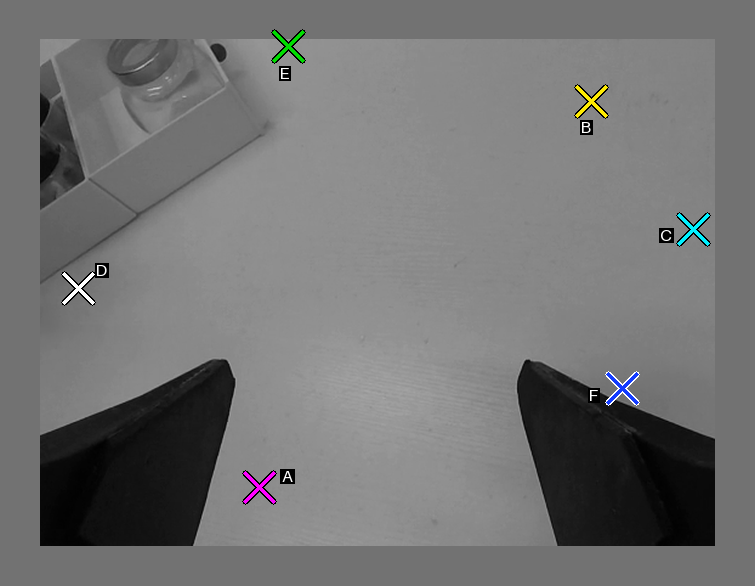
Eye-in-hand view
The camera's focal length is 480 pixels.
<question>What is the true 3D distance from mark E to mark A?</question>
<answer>~18.8 in</answer>
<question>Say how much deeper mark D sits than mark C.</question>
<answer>~5.8 in</answer>
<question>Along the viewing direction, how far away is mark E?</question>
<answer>~22.0 in</answer>
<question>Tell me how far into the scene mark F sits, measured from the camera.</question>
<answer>~12.8 in</answer>
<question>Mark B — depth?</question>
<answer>~16.6 in</answer>
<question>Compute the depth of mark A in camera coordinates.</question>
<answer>~14.4 in</answer>
